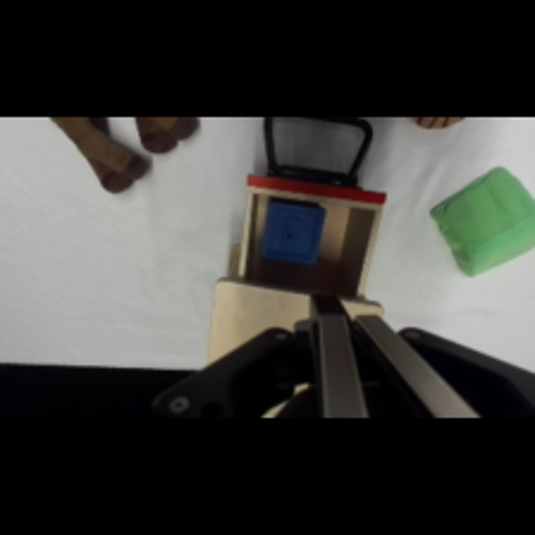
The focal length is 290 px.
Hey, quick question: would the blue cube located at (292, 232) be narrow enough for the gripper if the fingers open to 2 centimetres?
no
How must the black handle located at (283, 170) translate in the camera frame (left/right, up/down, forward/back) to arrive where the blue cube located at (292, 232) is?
1.0 centimetres to the right, 5.9 centimetres down and 0.7 centimetres forward
